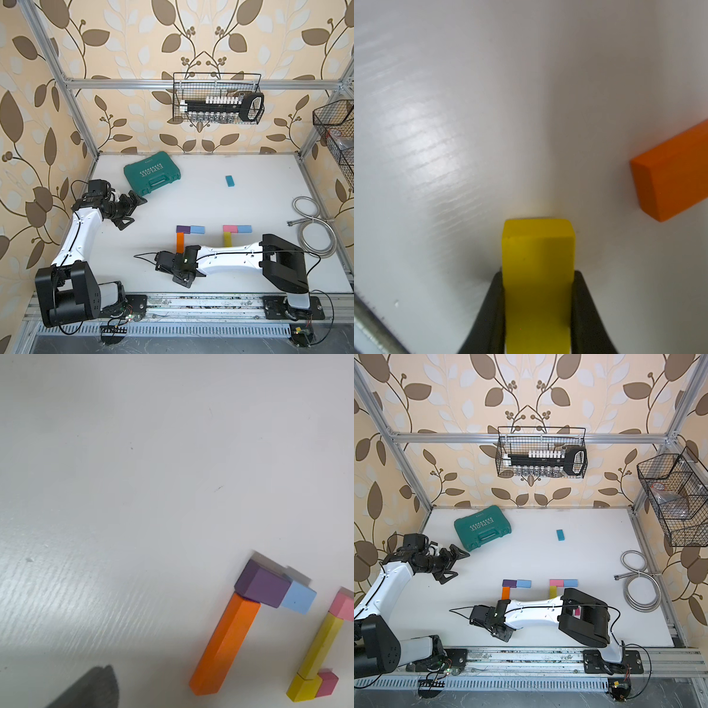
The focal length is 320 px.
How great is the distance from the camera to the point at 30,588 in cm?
20.9

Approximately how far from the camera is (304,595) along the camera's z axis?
1.092 feet

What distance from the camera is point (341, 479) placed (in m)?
0.32

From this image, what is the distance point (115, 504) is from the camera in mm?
211

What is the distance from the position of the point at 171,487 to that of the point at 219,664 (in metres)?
0.17

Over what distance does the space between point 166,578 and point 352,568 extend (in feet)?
0.95

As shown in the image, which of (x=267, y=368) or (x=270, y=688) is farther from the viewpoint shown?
(x=270, y=688)

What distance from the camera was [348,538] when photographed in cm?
36.7

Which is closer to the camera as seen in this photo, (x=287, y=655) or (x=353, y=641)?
(x=287, y=655)

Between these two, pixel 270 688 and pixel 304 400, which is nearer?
pixel 304 400

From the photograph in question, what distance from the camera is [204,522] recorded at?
248mm

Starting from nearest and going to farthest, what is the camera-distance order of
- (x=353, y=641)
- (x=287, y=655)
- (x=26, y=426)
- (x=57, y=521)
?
(x=26, y=426) < (x=57, y=521) < (x=287, y=655) < (x=353, y=641)

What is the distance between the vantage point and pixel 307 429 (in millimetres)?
262

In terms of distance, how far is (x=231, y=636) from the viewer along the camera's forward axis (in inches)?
11.61

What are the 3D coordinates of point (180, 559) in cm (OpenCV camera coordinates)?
(0.5, 2.0, 25.1)

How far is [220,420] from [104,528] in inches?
3.93

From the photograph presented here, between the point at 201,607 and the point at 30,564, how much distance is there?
13.1 cm

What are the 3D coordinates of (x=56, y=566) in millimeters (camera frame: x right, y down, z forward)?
(-64, 18, 211)

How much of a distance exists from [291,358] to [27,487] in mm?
193

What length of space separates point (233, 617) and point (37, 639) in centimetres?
14.4

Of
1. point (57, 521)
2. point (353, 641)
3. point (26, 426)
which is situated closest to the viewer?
point (26, 426)

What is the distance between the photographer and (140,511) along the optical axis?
221 mm

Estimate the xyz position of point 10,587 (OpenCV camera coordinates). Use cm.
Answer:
(-8.3, 2.6, 20.4)
